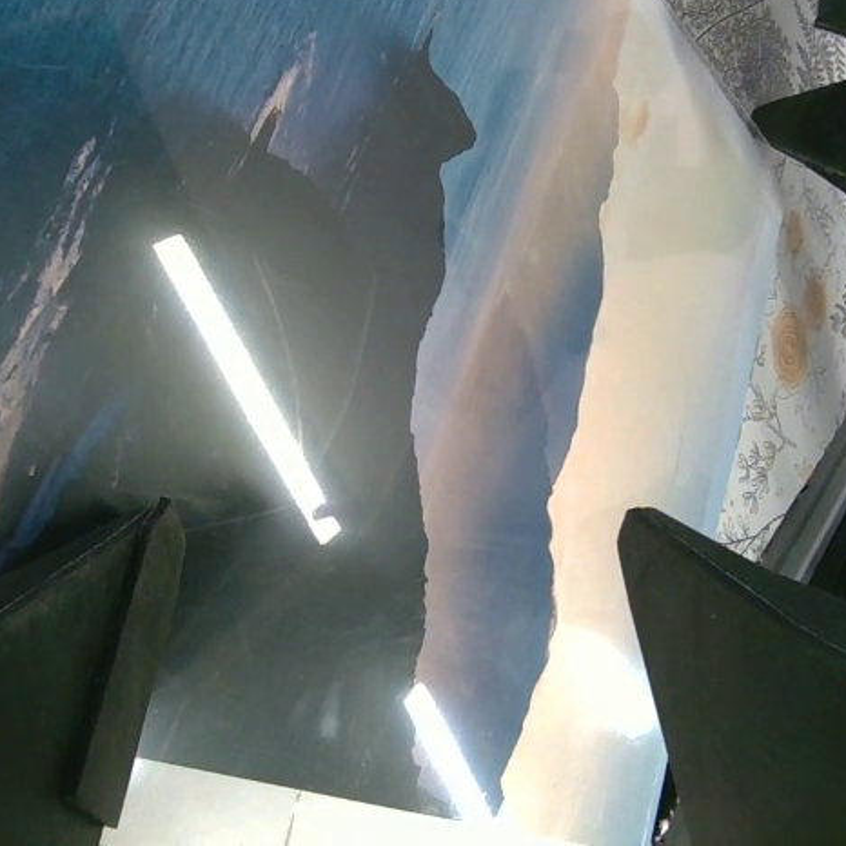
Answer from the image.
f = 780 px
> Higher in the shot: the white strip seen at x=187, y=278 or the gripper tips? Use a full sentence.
In the shot, the white strip seen at x=187, y=278 appears higher than the gripper tips.
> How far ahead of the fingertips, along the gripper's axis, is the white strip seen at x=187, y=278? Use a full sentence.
Moving straight along its axis, the tool tip reaches the level of the white strip seen at x=187, y=278 after 0.042 metres.
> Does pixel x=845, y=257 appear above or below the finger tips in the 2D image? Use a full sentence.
In the 2D image, pixel x=845, y=257 is above the finger tips.
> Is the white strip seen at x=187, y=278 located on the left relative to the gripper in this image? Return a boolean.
True
